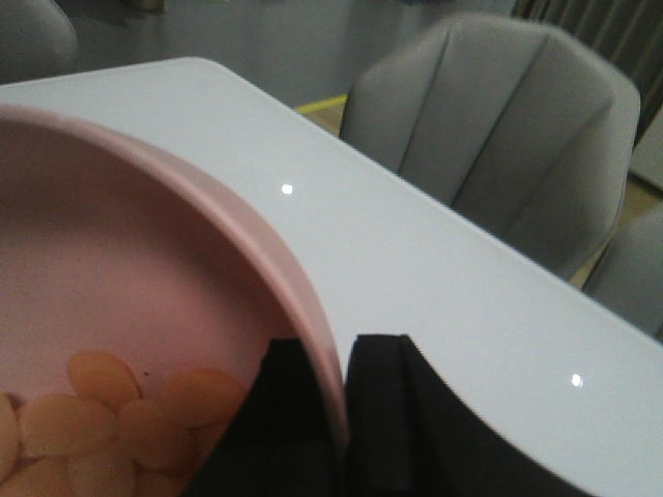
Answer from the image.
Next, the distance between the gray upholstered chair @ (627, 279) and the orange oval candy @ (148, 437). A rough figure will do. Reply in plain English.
Just about 76 cm.
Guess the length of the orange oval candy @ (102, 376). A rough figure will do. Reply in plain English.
It measures roughly 2 cm.
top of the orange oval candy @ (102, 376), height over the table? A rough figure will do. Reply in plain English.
It reaches 22 cm.
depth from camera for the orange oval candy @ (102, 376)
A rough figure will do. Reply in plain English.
About 15 cm from the camera.
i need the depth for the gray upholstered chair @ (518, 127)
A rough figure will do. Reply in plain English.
Its depth is about 86 cm.
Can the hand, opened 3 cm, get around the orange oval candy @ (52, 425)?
Yep
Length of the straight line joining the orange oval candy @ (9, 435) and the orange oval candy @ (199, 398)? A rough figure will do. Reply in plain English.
Estimated: 5 cm.
